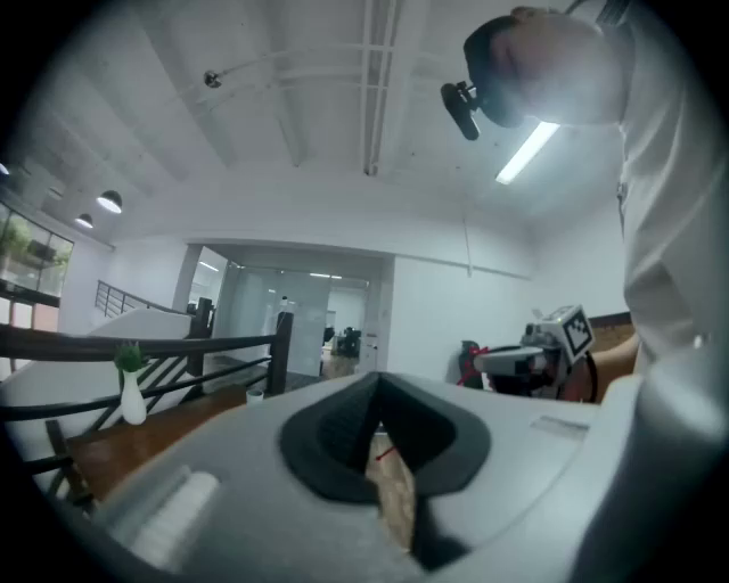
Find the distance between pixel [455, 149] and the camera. Roughly 178 centimetres
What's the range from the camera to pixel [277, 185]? Roughly 223 centimetres
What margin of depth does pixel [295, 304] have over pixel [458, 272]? Roughly 172 centimetres
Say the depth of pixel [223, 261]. Roughly 555 centimetres
